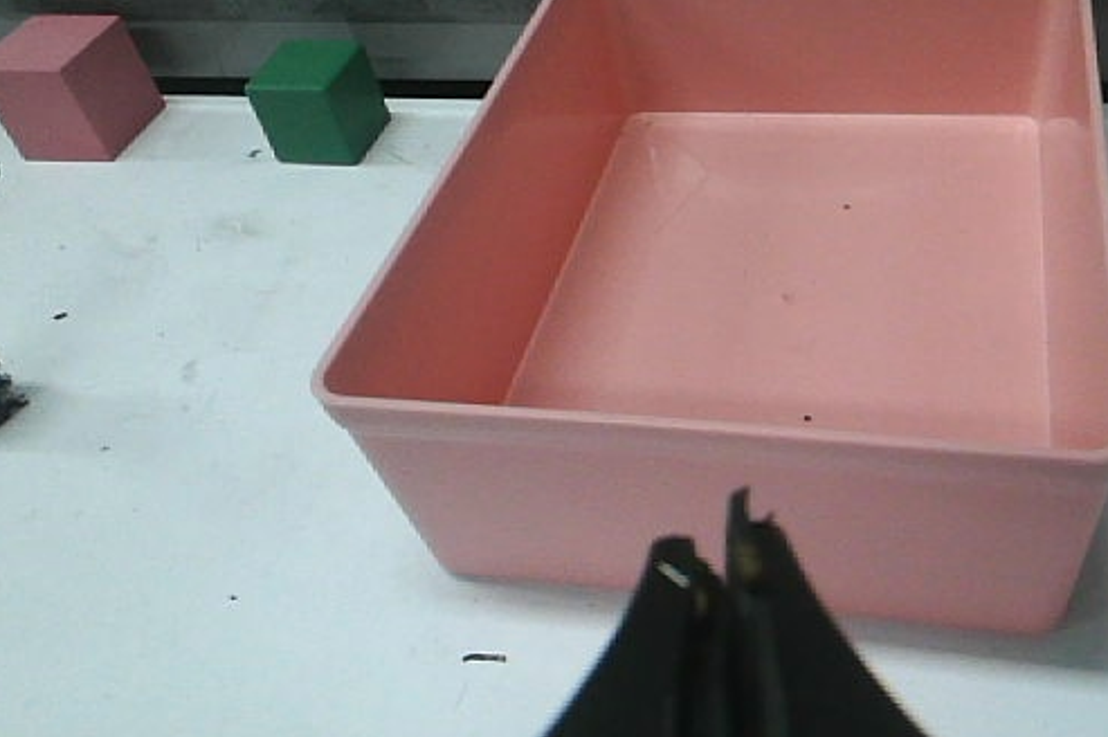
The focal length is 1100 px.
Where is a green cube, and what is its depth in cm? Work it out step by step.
Location: (315, 95)
Endpoints: (316, 41), (316, 162)
Size in the image = 162 − 41 = 121 px
Real size ≈ 6.6 cm
Distance = focal length × real size ÷ size in the image = 1100 × 6.6 ÷ 121 = 60.0 cm
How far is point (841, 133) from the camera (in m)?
0.575
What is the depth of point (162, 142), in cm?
65.0
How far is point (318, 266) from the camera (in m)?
0.550
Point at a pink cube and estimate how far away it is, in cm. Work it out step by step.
Location: (70, 84)
Endpoints: (76, 16), (76, 158)
Size in the image = 158 − 16 = 142 px
Real size ≈ 8.0 cm
Distance = focal length × real size ÷ size in the image = 1100 × 8.0 ÷ 142 = 62.0 cm
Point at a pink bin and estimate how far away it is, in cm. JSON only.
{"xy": [765, 228], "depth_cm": 52.7}
